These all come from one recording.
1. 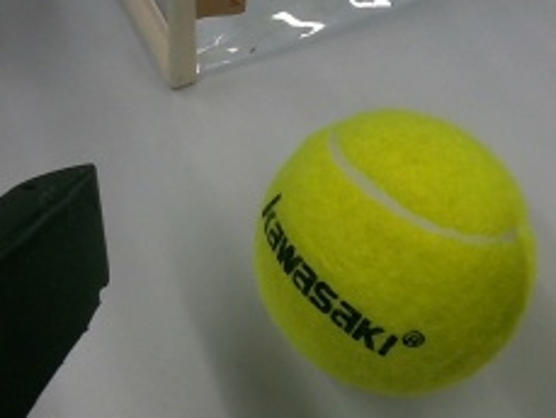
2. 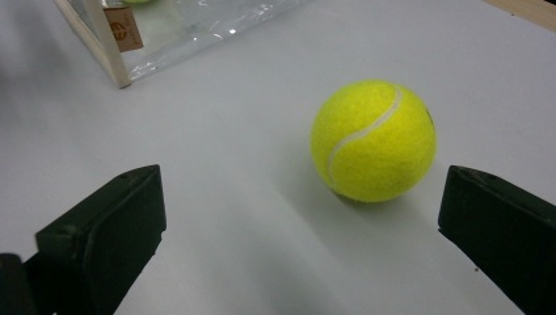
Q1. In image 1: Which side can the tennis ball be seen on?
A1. right

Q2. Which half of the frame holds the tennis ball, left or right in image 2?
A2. right

